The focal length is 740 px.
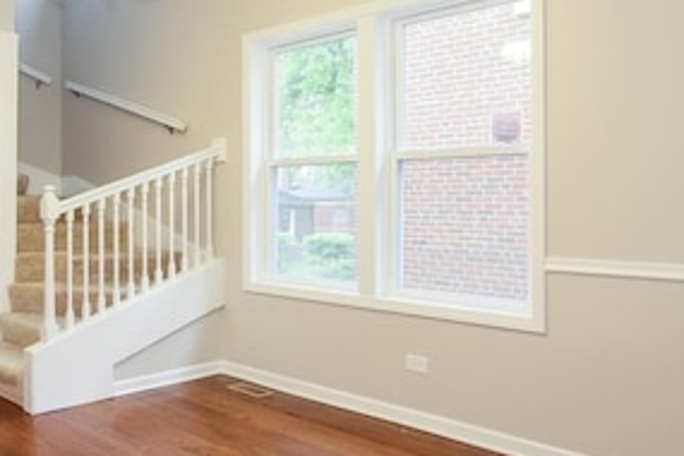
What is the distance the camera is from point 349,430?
3650 mm

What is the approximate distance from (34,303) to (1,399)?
0.67 meters

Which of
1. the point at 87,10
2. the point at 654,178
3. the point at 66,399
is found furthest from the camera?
the point at 87,10

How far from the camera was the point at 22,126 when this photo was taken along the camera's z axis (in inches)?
224

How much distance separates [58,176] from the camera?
5.90m

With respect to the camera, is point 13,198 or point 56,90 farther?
point 56,90

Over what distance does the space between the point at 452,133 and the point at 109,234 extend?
2587mm

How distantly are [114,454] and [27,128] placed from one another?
11.6 ft

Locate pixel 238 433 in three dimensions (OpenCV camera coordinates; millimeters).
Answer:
(-507, 968, 3525)

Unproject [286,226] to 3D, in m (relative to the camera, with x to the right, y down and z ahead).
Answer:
(-0.35, -0.01, 4.45)

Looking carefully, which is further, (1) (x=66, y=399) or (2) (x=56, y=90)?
(2) (x=56, y=90)

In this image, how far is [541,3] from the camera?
10.7ft

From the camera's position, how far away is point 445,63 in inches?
147

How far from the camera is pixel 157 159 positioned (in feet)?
16.4

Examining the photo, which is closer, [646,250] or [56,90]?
[646,250]

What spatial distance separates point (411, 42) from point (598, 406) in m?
1.88

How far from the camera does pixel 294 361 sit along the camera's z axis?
14.0 feet

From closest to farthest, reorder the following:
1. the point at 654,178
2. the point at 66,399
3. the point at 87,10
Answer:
the point at 654,178 < the point at 66,399 < the point at 87,10

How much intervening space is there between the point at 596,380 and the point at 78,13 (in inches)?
185

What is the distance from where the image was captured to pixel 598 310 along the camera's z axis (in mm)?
3199

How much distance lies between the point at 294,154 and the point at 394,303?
1.12 m

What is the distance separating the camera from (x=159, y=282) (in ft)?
14.0

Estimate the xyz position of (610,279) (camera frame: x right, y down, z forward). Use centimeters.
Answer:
(102, 19, 316)
